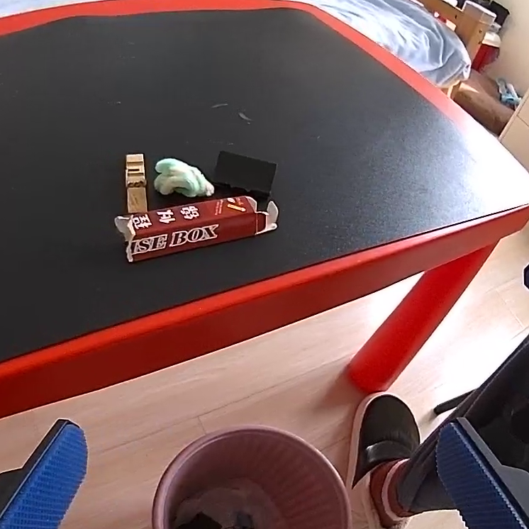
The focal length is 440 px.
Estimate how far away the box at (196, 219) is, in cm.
26.2
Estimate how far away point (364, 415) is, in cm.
69.4
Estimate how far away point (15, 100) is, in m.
0.301
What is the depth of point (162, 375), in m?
0.696
